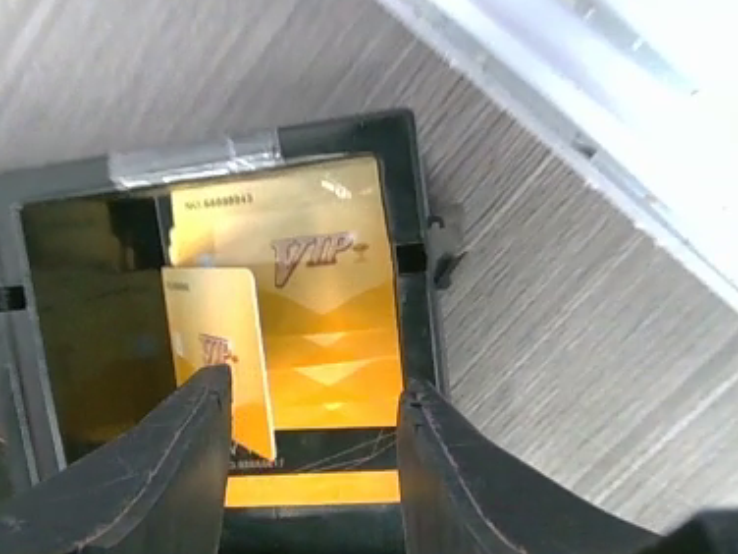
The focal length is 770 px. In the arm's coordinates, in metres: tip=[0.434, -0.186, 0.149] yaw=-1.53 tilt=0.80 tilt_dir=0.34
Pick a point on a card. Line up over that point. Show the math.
Card: pixel (210, 301)
Going straight down, the gripper lands at: (420, 313)
Gap right in the image: about -0.057 m
Gap up in the image: about 0.007 m
Image right, in the arm's axes = (cos(yaw), sin(yaw)) = (cos(-1.53), sin(-1.53)) = (0.041, -0.999)
Image up, in the arm's axes = (-sin(yaw), cos(yaw)) = (0.999, 0.041)
Move = gap right * image right + gap up * image up = -0.057 * (0.041, -0.999) + 0.007 * (0.999, 0.041) = (0.005, 0.057) m
Goal = tip + move = (0.434, -0.186) + (0.005, 0.057) = (0.439, -0.129) m
Distance to move = sqrt(0.005^2 + 0.057^2) = 0.057 m
Lined up to begin with (within 0.02 m)? 0.057 >= 0.02, so no
